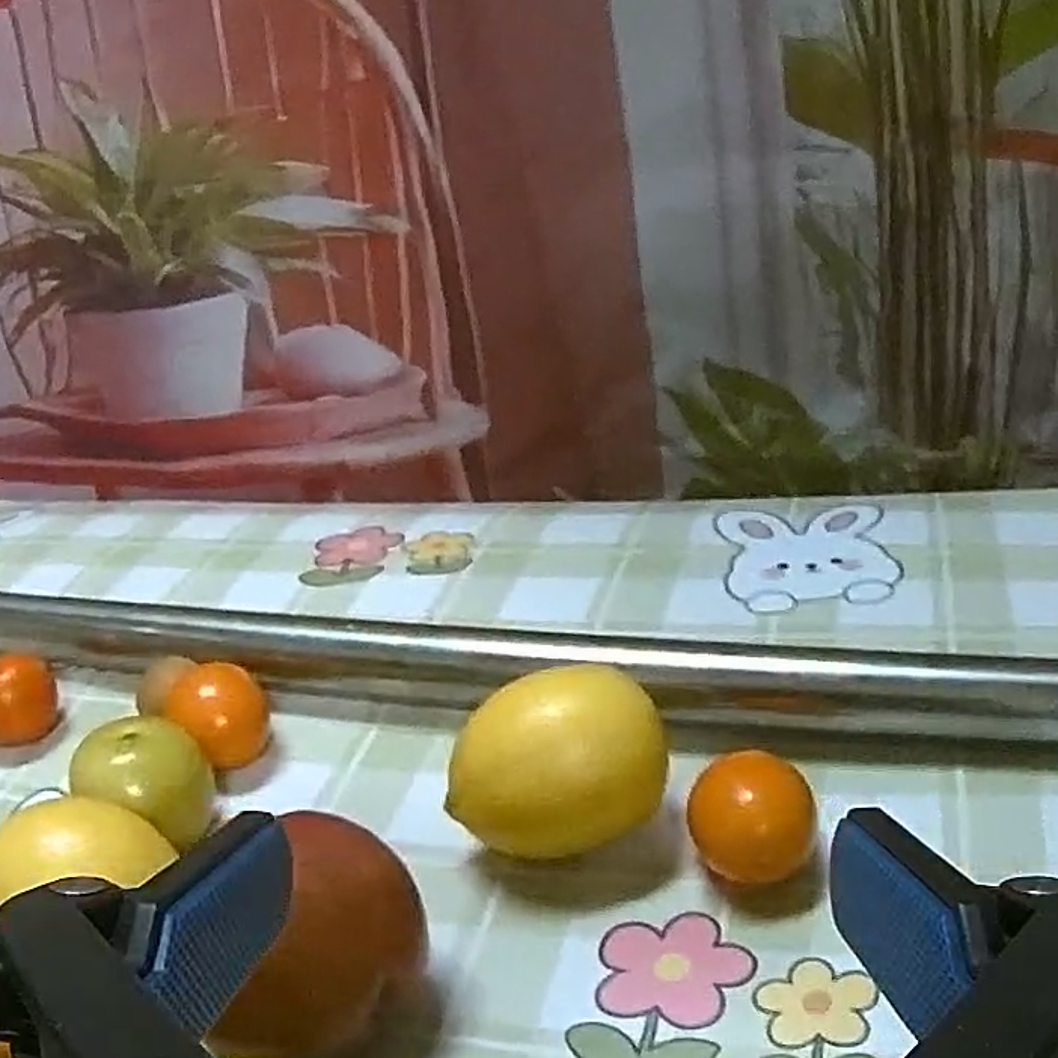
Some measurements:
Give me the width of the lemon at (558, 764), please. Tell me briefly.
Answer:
6.1 centimetres
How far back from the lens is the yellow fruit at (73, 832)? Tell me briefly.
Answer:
Maybe 28.4 centimetres.
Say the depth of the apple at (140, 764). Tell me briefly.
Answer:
The apple at (140, 764) sits about 32.8 centimetres away.
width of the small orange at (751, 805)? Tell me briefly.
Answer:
Somewhere near 3.5 centimetres.
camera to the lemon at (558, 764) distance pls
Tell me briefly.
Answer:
30.4 centimetres from the camera.
